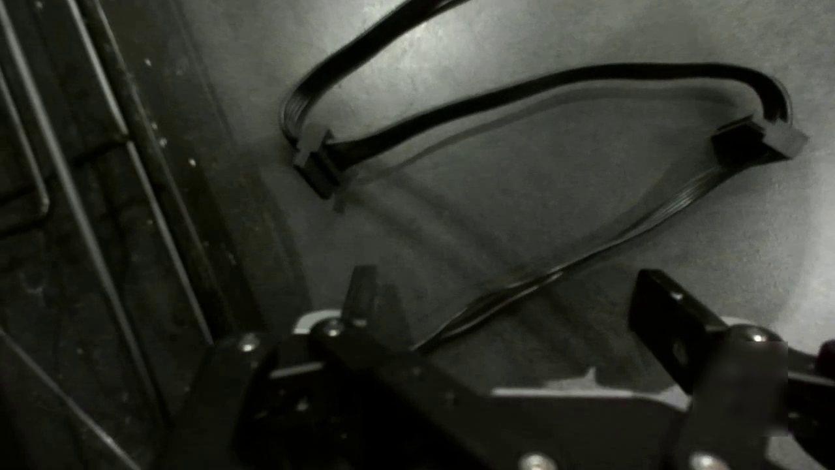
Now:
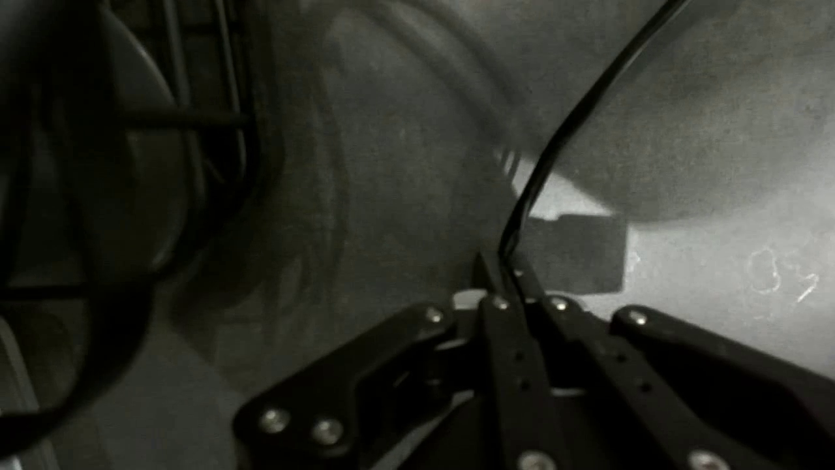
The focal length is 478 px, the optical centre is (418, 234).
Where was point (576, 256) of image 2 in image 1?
out of view
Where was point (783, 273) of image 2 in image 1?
out of view
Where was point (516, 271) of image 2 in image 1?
on the gripper
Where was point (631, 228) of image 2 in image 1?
out of view
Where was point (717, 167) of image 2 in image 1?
hidden
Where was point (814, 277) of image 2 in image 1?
out of view
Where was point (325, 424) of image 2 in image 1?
on the gripper
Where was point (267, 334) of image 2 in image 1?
out of view
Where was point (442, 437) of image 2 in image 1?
on the gripper
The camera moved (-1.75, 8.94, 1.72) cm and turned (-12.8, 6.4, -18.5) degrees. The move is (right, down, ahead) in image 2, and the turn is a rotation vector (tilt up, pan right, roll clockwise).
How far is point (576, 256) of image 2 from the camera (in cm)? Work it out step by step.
Match in image 1: out of view, so can't triangulate
Depth ≈ 18.1 cm
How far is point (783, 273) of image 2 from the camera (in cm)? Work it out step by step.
Match in image 1: out of view, so can't triangulate
Depth ≈ 17.6 cm
